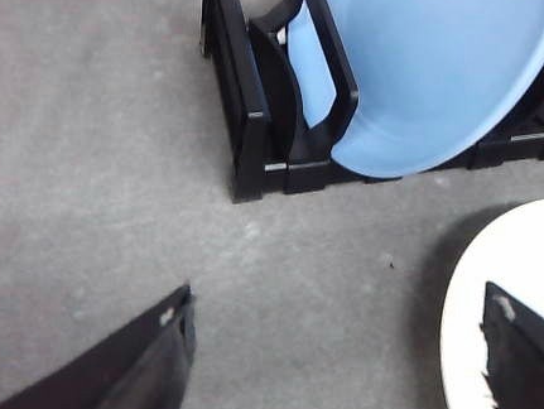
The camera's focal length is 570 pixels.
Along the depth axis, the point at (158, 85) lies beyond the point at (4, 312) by 0.075 metres.
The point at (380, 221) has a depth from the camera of 0.334 metres.
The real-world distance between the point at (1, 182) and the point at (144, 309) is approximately 0.102 metres.
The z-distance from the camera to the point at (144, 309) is 0.293 metres.
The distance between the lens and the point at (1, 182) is 0.316 metres.
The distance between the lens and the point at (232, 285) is 0.304 metres.
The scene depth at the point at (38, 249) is 0.301 metres.
